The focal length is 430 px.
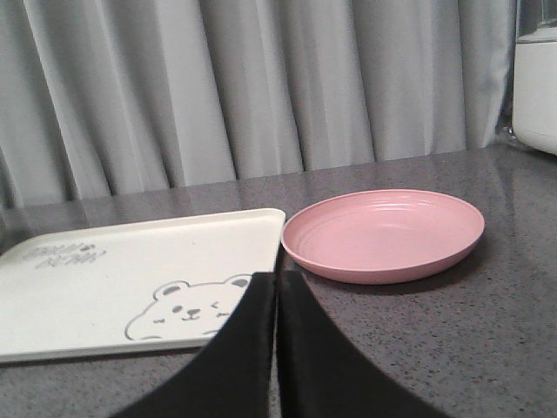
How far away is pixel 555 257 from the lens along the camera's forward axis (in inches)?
15.01

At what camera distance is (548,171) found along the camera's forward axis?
583 mm

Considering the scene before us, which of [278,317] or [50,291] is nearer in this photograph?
[278,317]

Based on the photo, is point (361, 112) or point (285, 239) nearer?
point (285, 239)

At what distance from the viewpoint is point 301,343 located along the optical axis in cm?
8.1

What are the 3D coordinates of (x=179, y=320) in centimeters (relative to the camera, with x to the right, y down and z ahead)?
(-8.5, 10.8, 37.4)

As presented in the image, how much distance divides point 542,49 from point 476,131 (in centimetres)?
19.6

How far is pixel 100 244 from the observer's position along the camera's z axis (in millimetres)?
583

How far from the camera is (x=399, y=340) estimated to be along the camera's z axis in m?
0.311

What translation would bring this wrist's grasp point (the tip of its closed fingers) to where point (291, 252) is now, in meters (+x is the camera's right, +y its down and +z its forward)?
(0.013, 0.024, 0.287)

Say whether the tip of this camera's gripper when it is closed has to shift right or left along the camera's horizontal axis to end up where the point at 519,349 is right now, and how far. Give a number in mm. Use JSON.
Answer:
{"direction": "right", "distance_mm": 157}

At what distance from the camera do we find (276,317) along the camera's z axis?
0.097 m

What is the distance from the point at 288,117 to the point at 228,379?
2.339 ft

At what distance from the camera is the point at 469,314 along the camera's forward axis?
1.068ft

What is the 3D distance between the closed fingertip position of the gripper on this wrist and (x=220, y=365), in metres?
0.049

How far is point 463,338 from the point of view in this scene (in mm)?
303

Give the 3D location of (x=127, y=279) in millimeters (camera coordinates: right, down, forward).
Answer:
(-163, 90, 470)

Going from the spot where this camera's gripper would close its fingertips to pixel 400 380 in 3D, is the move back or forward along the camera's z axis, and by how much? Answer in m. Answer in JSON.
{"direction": "forward", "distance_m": 0.155}

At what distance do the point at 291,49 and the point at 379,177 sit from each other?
0.873ft

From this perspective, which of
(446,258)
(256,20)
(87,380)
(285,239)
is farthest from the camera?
(256,20)

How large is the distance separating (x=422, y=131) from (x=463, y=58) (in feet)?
0.436

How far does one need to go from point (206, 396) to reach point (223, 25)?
754 mm

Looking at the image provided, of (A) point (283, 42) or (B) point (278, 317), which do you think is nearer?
(B) point (278, 317)

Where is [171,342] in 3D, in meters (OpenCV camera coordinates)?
(-0.084, 0.116, 0.342)

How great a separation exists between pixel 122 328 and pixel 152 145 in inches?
19.09

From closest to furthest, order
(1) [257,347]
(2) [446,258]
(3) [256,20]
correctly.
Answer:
(1) [257,347], (2) [446,258], (3) [256,20]

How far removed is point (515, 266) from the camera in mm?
377
